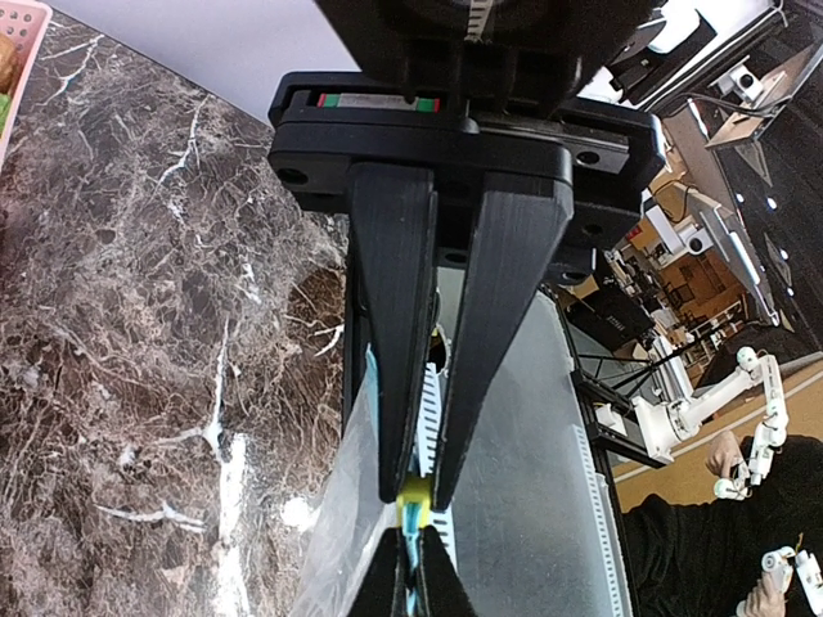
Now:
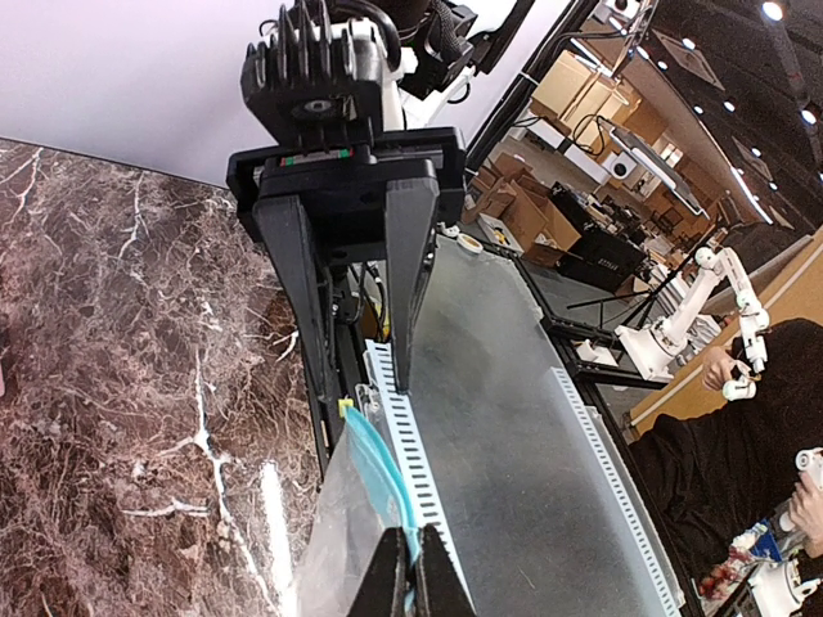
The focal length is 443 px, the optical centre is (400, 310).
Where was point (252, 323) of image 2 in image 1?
[296, 303]
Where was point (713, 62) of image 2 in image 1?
[769, 156]
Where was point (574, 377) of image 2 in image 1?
[591, 440]
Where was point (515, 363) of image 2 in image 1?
[543, 412]
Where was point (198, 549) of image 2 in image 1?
[184, 572]
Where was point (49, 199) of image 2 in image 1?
[95, 92]
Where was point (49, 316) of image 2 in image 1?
[58, 230]
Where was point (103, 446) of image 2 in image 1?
[88, 416]
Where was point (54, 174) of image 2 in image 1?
[109, 66]
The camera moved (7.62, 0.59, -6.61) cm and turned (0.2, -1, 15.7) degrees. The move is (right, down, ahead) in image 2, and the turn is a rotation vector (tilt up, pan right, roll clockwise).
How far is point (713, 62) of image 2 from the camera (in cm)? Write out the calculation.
Same point in image 1: (769, 156)
Lens distortion: too large to triangulate
Depth ≈ 335.8 cm
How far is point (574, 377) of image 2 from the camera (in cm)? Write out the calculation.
Same point in image 1: (591, 440)
Lens distortion: too large to triangulate
Depth ≈ 76.1 cm
